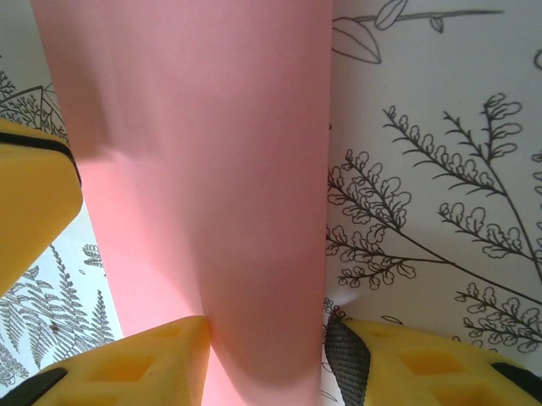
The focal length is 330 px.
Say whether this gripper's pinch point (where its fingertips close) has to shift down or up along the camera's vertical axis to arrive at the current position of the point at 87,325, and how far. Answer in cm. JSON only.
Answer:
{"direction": "down", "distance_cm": 1.9}

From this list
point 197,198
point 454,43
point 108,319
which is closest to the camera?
point 454,43

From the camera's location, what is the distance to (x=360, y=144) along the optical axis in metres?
0.068

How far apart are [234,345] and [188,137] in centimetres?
6.0

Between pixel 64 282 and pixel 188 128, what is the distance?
108 millimetres

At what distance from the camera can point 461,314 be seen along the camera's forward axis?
0.073m

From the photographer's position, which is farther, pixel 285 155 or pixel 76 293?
pixel 76 293

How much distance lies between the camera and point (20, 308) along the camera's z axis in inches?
6.67

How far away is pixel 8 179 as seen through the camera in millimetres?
64

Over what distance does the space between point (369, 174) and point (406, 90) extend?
18 mm

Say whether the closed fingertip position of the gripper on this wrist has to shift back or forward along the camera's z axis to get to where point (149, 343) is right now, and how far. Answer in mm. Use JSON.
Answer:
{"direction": "back", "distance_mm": 22}

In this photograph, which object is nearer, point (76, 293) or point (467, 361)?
point (467, 361)

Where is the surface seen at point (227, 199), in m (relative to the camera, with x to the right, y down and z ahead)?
(-0.011, -0.001, 0.079)

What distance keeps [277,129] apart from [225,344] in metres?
0.065

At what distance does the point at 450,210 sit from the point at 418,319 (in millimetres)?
29

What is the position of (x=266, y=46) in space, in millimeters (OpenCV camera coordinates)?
(-1, -30, 64)

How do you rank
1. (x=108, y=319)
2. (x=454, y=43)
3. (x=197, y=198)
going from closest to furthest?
1. (x=454, y=43)
2. (x=197, y=198)
3. (x=108, y=319)

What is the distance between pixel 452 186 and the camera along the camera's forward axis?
64 mm

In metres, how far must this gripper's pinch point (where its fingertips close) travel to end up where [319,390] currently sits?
0.027

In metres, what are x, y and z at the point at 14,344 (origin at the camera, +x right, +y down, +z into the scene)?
(-0.152, 0.084, 0.193)

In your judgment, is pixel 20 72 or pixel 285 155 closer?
pixel 285 155

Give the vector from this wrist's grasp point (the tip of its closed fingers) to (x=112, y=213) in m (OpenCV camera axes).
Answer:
(-0.053, -0.032, 0.013)

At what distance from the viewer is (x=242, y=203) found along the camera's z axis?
0.078 meters

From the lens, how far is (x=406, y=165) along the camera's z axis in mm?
66

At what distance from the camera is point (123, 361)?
69mm

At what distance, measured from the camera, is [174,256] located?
95 mm
